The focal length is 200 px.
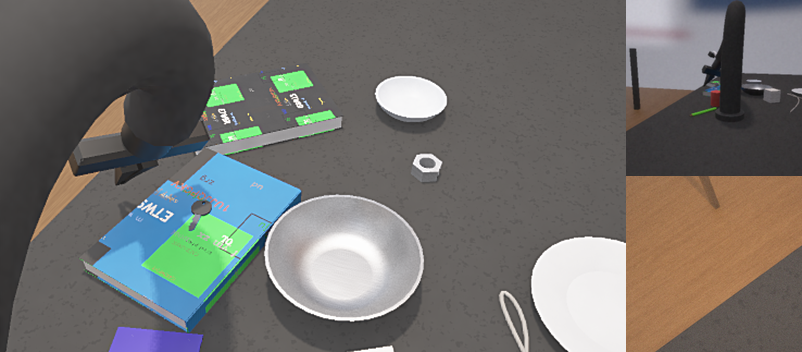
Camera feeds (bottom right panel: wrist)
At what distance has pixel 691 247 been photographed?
5.050 feet

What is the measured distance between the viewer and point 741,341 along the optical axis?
171 millimetres

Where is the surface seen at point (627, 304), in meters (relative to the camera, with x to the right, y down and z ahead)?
(-0.602, 0.284, 1.453)

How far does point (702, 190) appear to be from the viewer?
72.87 inches

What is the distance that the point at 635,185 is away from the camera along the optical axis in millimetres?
2236

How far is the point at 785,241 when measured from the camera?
1.301 meters

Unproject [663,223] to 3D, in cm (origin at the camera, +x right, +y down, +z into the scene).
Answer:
(-43.4, -35.1, 178.4)

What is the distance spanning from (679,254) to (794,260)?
1.391m

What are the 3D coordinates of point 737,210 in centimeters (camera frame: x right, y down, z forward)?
(19.1, -43.1, 159.0)

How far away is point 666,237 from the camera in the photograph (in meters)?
1.678

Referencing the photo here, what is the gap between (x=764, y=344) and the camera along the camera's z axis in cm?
16.3

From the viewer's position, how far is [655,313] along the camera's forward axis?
1.340 meters

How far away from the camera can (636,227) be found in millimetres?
1866
